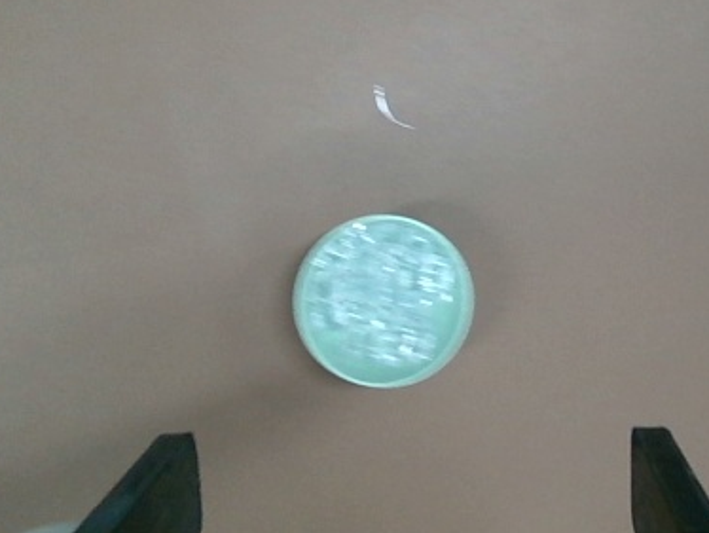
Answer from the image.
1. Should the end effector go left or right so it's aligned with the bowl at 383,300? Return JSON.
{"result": "left"}
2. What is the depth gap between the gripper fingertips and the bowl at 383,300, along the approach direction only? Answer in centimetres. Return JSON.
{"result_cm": 42.1}
